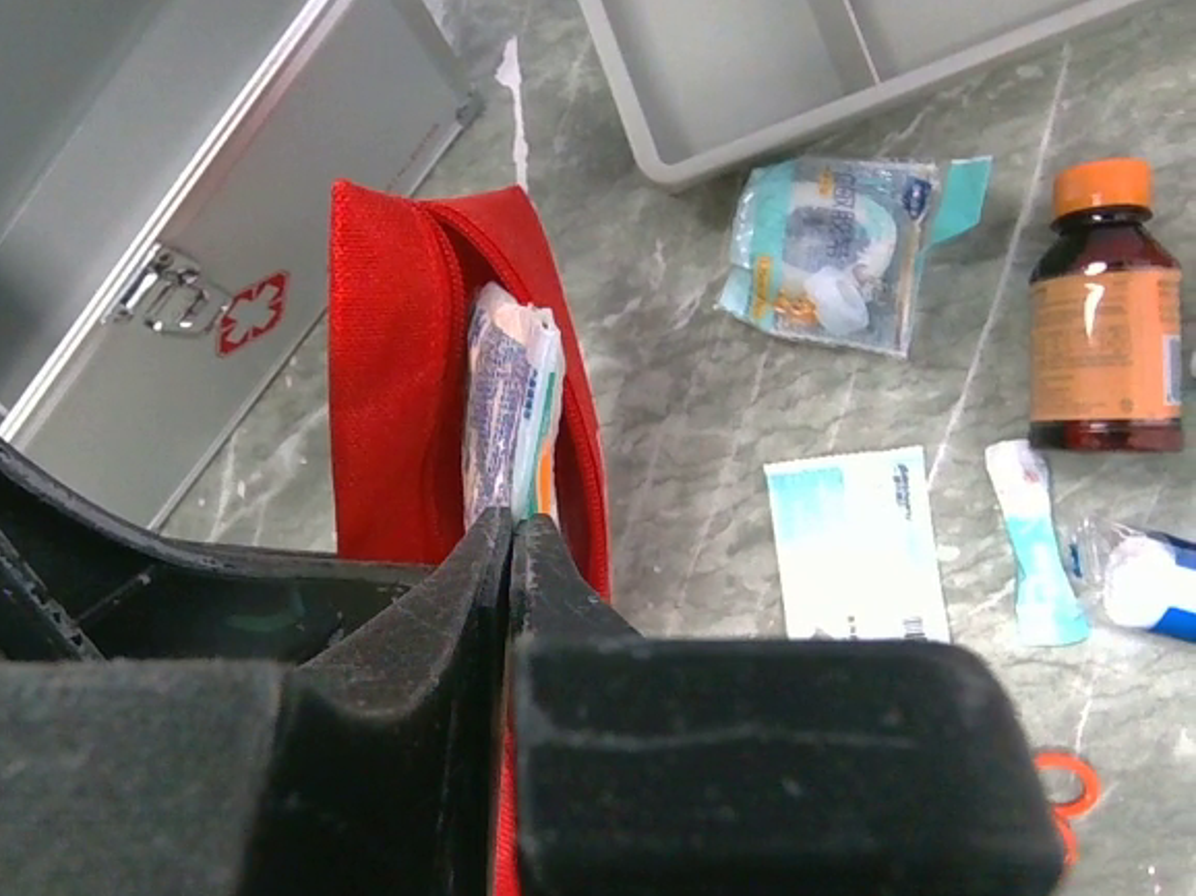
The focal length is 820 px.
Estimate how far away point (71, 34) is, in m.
0.344
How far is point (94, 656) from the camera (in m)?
0.122
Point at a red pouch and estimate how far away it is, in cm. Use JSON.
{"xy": [412, 261], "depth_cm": 17.3}
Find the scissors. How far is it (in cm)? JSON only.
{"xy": [1064, 760], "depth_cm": 29.5}
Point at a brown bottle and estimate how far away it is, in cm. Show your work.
Position in the image: (1105, 325)
Endpoints: (1105, 160), (1105, 450)
Size in pixels = 450 - 160 = 290 px
True size ~ 9.8 cm
Distance = focal length * true size / size in pixels = 820 * 9.8 / 290 = 27.7 cm
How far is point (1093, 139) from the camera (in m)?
0.304
